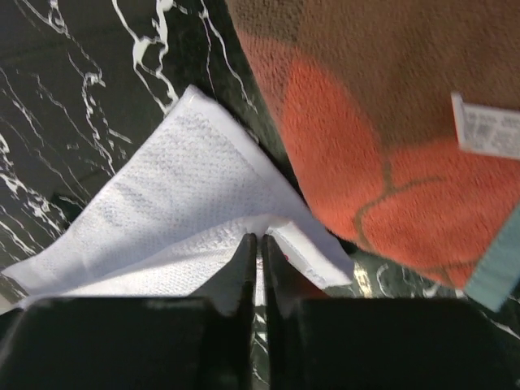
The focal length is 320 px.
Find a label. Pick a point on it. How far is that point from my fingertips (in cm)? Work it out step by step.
Where the fingertips would meet: pixel (259, 240), depth ≈ 14.9 cm
Label: pixel (488, 130), depth ≈ 10.5 cm
Ahead = object depth - fingertip depth = 10.5 - 14.9 = -4.4 cm
Right of the fingertips ≈ 7.7 cm
Down from the fingertips ≈ -4.2 cm
Straight-line distance = sqrt(ahead^2 + right^2 + down^2) = sqrt((-4.4)^2 + 7.7^2 + (-4.2)^2) = 9.8 cm
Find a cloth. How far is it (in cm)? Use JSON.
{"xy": [171, 218], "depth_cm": 22.7}
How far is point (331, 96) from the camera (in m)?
0.117
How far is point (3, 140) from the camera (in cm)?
25.7
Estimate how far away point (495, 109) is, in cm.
10.1
